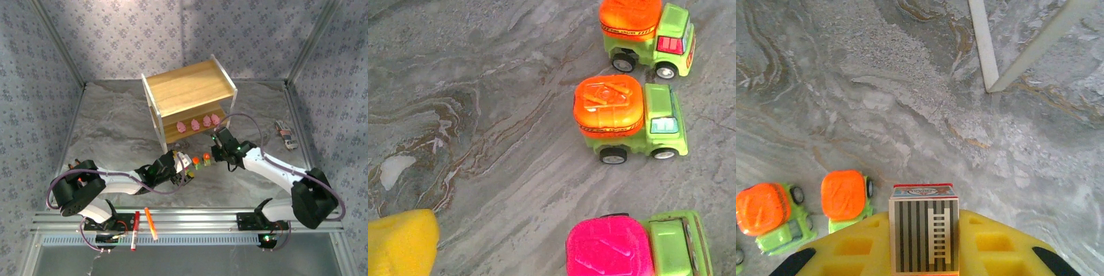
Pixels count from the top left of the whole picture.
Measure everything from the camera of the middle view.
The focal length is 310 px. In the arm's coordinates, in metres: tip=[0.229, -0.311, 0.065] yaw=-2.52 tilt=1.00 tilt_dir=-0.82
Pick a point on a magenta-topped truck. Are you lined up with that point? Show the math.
Magenta-topped truck: pixel (638, 255)
Where the gripper would land if lowered vertically: (595, 232)
Error right in the image: about 0.013 m
Error up in the image: about -0.007 m
Image right, in the arm's axes = (cos(yaw), sin(yaw)) = (cos(-2.52), sin(-2.52)) = (-0.813, -0.582)
Image up, in the arm's axes = (-sin(yaw), cos(yaw)) = (0.582, -0.813)
Move = error right * image right + error up * image up = 0.013 * (-0.813, -0.582) + (-0.007) * (0.582, -0.813) = (-0.015, -0.002) m
New position = tip + move = (0.229, -0.311) + (-0.015, -0.002) = (0.214, -0.313) m
Distance to move = sqrt((-0.015)^2 + (-0.002)^2) = 0.015 m
Lined up (within 0.02 m)? 0.015 < 0.02, so yes
